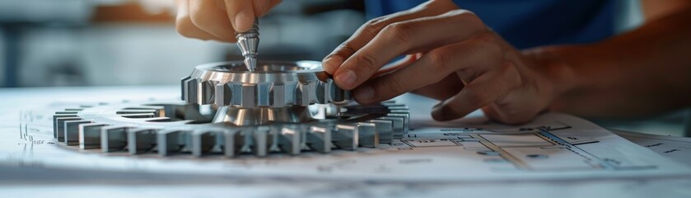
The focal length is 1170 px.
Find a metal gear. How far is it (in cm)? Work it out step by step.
Position in the image: (223, 136)
Opposite edges: (55, 129), (406, 131)
Apparent span = √((406 − 55)² + (131 − 129)²) = 351 px
Actual span ≈ 22.0 cm
Depth = focal length × actual span ÷ apparent span = 1170 × 22.0 ÷ 351 = 73.3 cm
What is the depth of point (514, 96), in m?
0.877
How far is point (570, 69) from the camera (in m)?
0.984
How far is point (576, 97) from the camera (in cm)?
99.1
